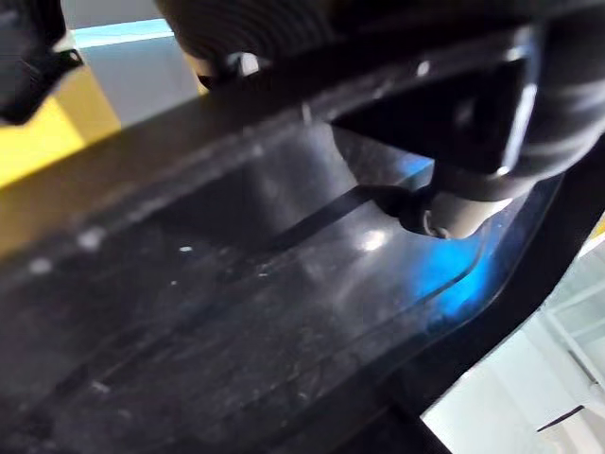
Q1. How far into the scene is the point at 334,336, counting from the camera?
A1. About 12.3 centimeters from the camera.

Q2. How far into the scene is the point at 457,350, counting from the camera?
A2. About 15.9 centimeters from the camera.

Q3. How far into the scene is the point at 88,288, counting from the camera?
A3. About 7.2 centimeters from the camera.

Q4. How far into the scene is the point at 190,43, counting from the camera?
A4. About 6.5 centimeters from the camera.

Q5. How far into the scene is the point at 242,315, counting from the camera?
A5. About 9.8 centimeters from the camera.

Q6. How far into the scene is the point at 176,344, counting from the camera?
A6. About 9.3 centimeters from the camera.

